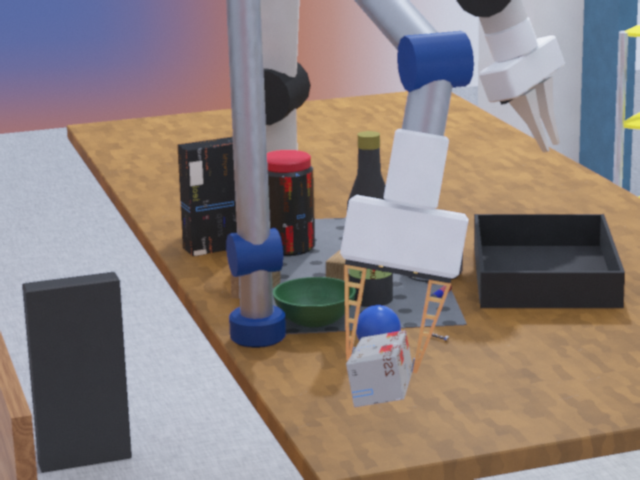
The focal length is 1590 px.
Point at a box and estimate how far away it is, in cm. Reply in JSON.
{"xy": [380, 369], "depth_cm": 146.4}
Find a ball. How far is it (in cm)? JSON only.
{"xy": [377, 322], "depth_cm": 195.7}
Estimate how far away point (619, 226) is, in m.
2.43
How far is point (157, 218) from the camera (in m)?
2.52
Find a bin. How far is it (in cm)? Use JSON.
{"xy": [547, 253], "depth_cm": 230.9}
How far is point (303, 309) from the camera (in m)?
2.02
